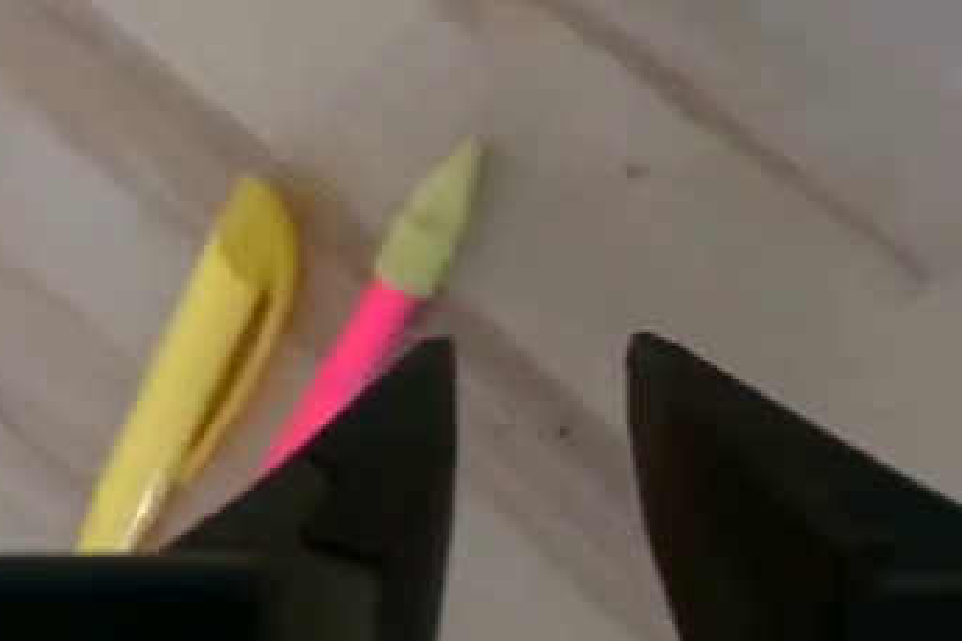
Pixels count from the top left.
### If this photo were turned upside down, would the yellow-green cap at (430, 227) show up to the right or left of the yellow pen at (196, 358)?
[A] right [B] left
B

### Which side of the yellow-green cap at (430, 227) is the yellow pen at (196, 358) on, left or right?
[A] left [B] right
A

